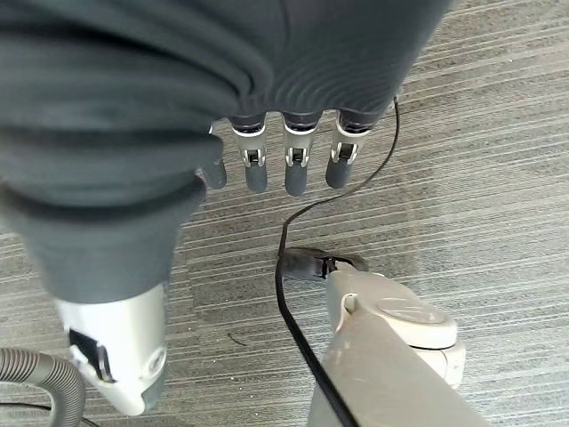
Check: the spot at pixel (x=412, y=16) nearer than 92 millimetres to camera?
yes
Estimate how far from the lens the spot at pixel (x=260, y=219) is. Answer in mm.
Measured from the camera, the spot at pixel (x=260, y=219) is 593 millimetres away.
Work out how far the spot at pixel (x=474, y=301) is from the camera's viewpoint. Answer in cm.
The spot at pixel (x=474, y=301) appears at a camera distance of 53.9 centimetres.
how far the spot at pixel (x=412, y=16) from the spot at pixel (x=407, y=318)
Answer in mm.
In the real scene, the spot at pixel (x=412, y=16) and the spot at pixel (x=407, y=318) are separated by 270 millimetres, point to point.
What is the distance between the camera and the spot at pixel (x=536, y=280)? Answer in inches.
The z-distance from the camera to the spot at pixel (x=536, y=280) is 20.5 inches.
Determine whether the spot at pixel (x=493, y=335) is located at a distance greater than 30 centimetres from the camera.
yes
